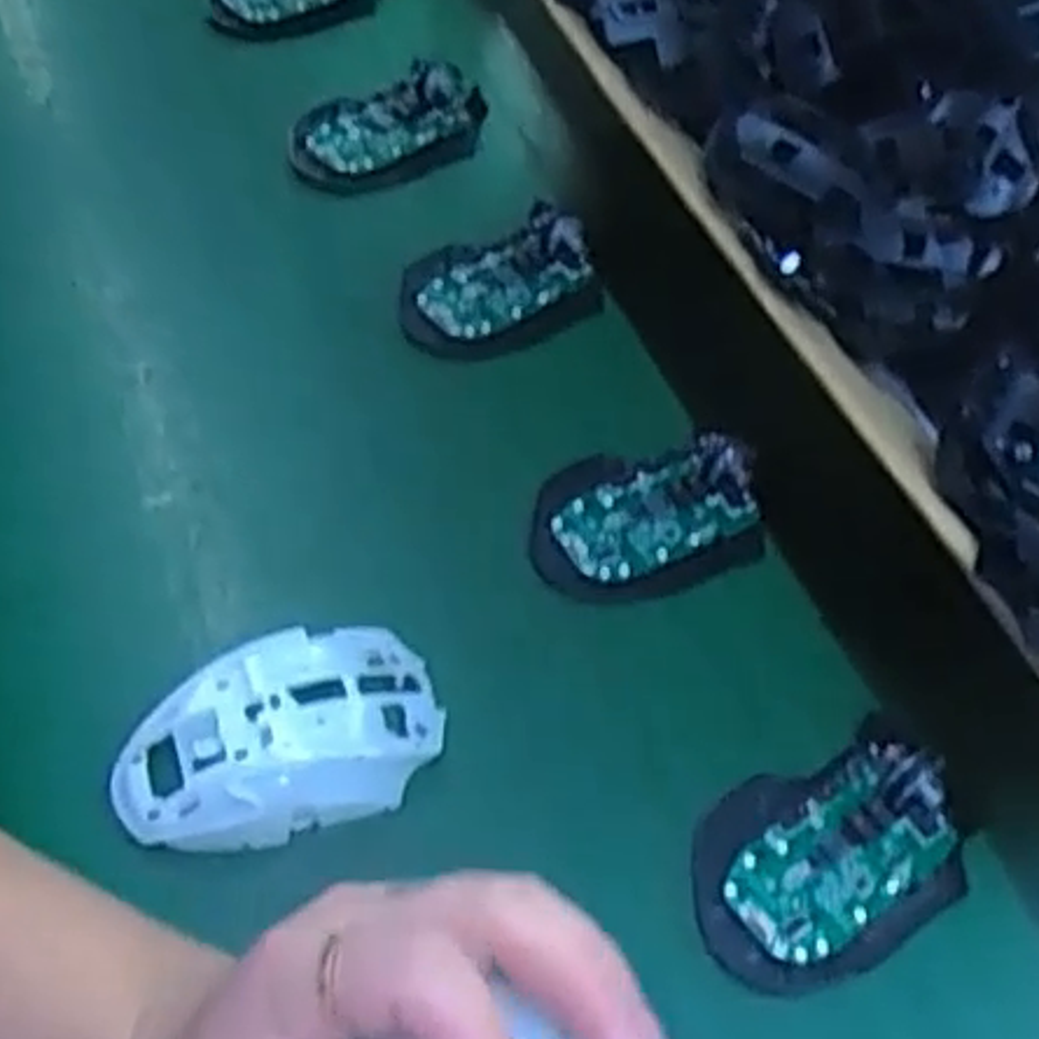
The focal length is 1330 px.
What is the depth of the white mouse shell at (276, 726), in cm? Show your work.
Edges: (107, 795), (436, 694)
True size ~ 12.4 cm
Size in the image = sqrt((436 - 107)**2 + (795 - 694)**2) = 344 px
Distance from the camera = focal length * true size / size in the image = 1330 * 12.4 / 344 = 47.9 cm
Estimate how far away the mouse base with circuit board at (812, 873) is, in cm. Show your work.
Edges: (700, 934), (953, 802)
True size ~ 10.4 cm
Size in the image = sqrt((953 - 700)**2 + (934 - 802)**2) = 285 px
Distance from the camera = focal length * true size / size in the image = 1330 * 10.4 / 285 = 48.5 cm
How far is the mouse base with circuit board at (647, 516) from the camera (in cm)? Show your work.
Edges: (529, 548), (758, 501)
True size ~ 10.1 cm
Size in the image = sqrt((758 - 529)**2 + (548 - 501)**2) = 234 px
Distance from the camera = focal length * true size / size in the image = 1330 * 10.1 / 234 = 57.4 cm
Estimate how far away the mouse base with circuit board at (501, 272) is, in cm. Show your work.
Edges: (405, 334), (590, 249)
True size ~ 10.0 cm
Size in the image = sqrt((590 - 405)**2 + (334 - 249)**2) = 204 px
Distance from the camera = focal length * true size / size in the image = 1330 * 10.0 / 204 = 65.2 cm
